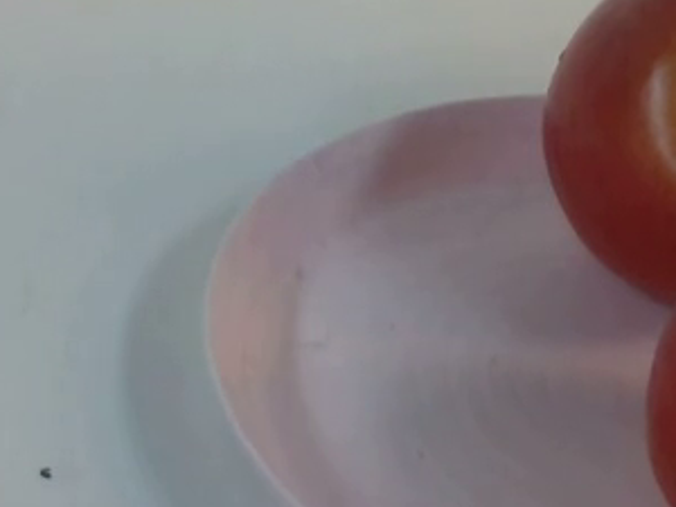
### How much distance separates the camera from the pink plate at pixel x=438, y=411, in mm? Answer in JSON.
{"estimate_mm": 296}

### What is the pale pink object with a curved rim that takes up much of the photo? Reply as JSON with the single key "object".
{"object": "plate"}

### distance from camera to the spot at x=388, y=278, in mm? Answer in JSON.
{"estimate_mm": 330}

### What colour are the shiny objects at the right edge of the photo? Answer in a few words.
Red

### What distance is there between the pink plate at pixel x=438, y=411 and the spot at x=517, y=68, in mm? Answer in JSON.
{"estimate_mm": 154}

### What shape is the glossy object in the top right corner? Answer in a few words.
Round, like a ball

